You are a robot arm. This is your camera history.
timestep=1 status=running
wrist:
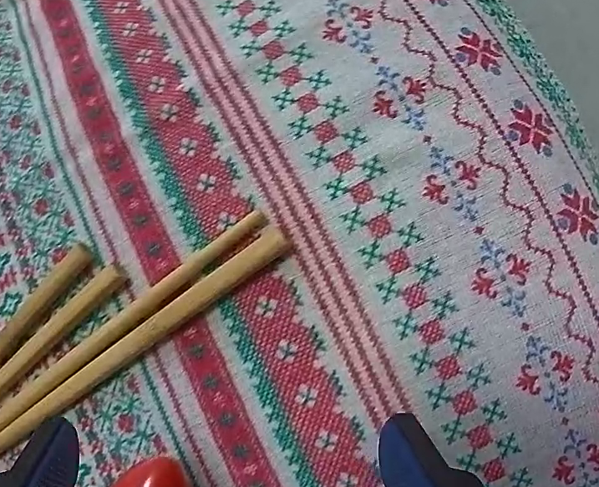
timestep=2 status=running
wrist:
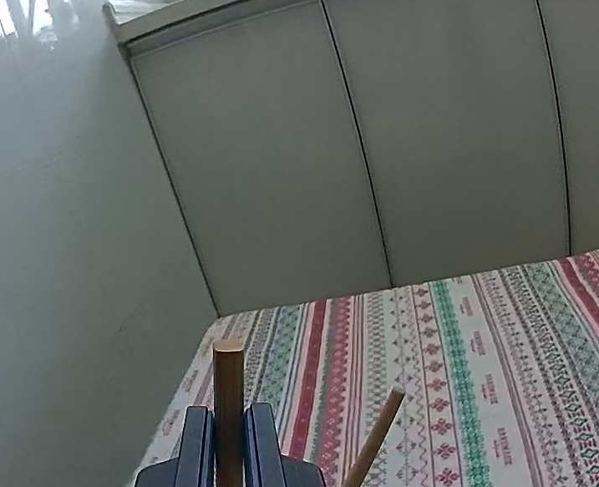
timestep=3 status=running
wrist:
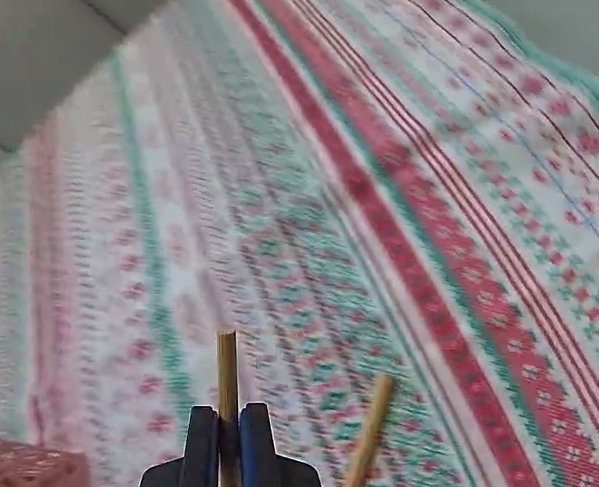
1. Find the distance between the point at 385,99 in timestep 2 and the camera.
Approximately 942 millimeters
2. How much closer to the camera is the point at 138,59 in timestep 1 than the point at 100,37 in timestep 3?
777 millimeters
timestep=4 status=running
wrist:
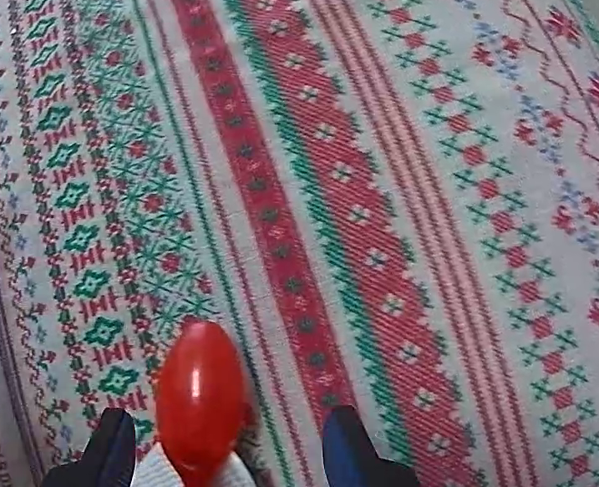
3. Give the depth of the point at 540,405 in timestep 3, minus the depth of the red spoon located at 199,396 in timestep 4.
73 millimeters
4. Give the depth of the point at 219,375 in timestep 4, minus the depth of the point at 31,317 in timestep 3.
-305 millimeters
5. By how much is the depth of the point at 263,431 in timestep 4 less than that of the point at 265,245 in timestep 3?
173 millimeters
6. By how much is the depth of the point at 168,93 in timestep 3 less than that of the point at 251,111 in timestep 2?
502 millimeters
